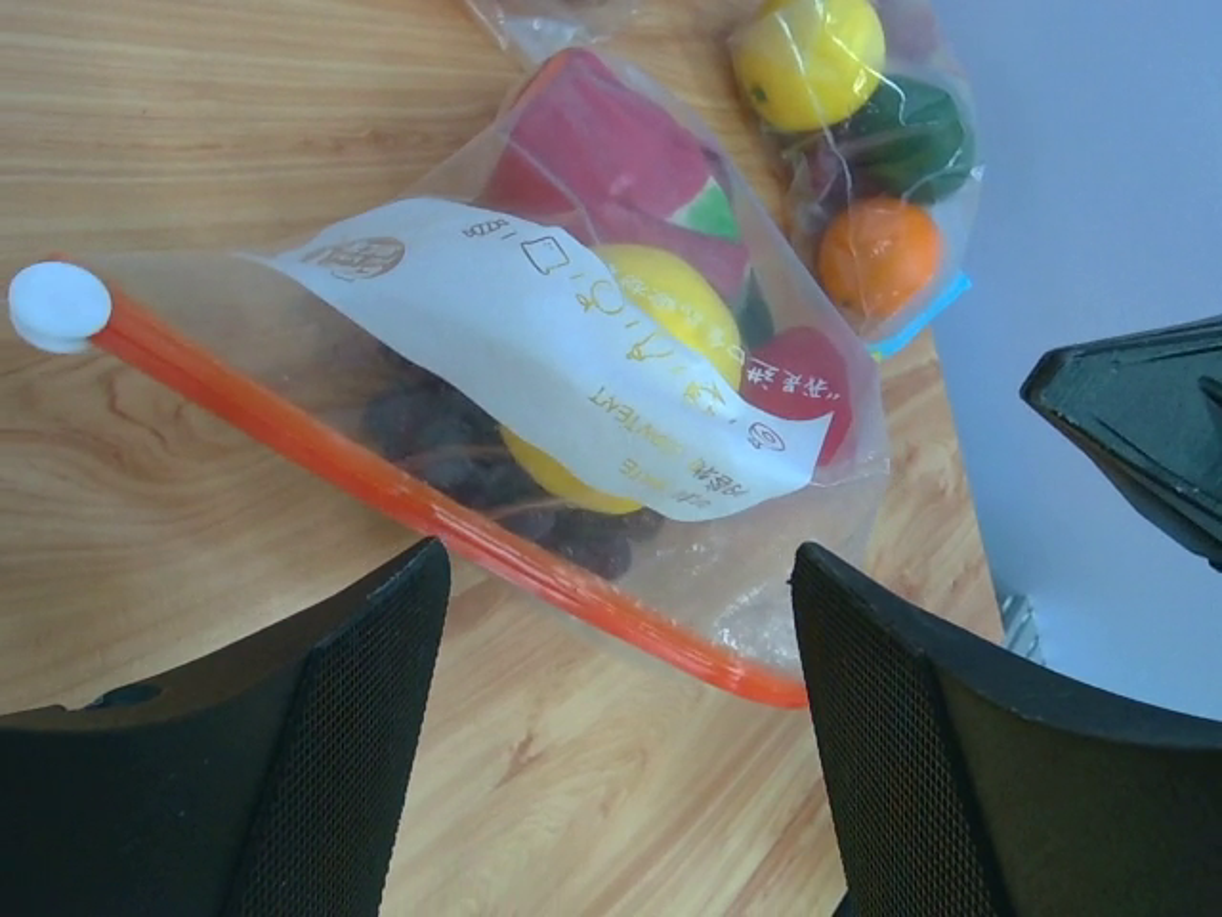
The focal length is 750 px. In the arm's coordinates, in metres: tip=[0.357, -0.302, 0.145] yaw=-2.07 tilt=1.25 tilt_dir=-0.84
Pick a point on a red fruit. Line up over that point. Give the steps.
Red fruit: at (791, 396)
Going straight down, the gripper lands at: (333, 597)
Gap right in the picture ≈ 0.060 m
Gap up in the picture ≈ 0.050 m
Picture right, in the arm's axes = (cos(yaw), sin(yaw)) = (cos(-2.07), sin(-2.07)) = (-0.479, -0.878)
Picture up, in the arm's axes = (-sin(yaw), cos(yaw)) = (0.878, -0.479)
Move = gap right * picture right + gap up * picture up = 0.060 * (-0.479, -0.878) + 0.050 * (0.878, -0.479) = (0.015, -0.077) m
Target = tip + move = (0.357, -0.302) + (0.015, -0.077) = (0.372, -0.379) m
Distance to move = sqrt(0.015^2 + (-0.077)^2) = 0.078 m
Already lined up (within 0.02 m)? 0.078 >= 0.02, so no
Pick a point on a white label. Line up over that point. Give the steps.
White label: at (493, 300)
Going straight down, the gripper lands at: (333, 597)
Gap right in the picture ≈ -0.021 m (measured in the arm's xy plane; from this camera angle, the point appears right of the landing spot)
Gap up in the picture ≈ 0.057 m
Picture right, in the arm's axes = (cos(yaw), sin(yaw)) = (cos(-2.07), sin(-2.07)) = (-0.479, -0.878)
Picture up, in the arm's axes = (-sin(yaw), cos(yaw)) = (0.878, -0.479)
Move = gap right * picture right + gap up * picture up = -0.021 * (-0.479, -0.878) + 0.057 * (0.878, -0.479) = (0.060, -0.009) m
Target = tip + move = (0.357, -0.302) + (0.060, -0.009) = (0.417, -0.311) m
Distance to move = sqrt(0.060^2 + (-0.009)^2) = 0.061 m
Already lined up (within 0.02 m)? 0.061 >= 0.02, so no
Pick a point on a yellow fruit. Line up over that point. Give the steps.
Yellow fruit: at (808, 58)
Going straight down, the gripper lands at: (333, 597)
Gap right in the picture ≈ 0.196 m
Gap up in the picture ≈ 0.289 m
Picture right, in the arm's axes = (cos(yaw), sin(yaw)) = (cos(-2.07), sin(-2.07)) = (-0.479, -0.878)
Picture up, in the arm's axes = (-sin(yaw), cos(yaw)) = (0.878, -0.479)
Move = gap right * picture right + gap up * picture up = 0.196 * (-0.479, -0.878) + 0.289 * (0.878, -0.479) = (0.160, -0.311) m
Target = tip + move = (0.357, -0.302) + (0.160, -0.311) = (0.517, -0.613) m
Distance to move = sqrt(0.160^2 + (-0.311)^2) = 0.350 m
Already lined up (within 0.02 m)? 0.350 >= 0.02, so no
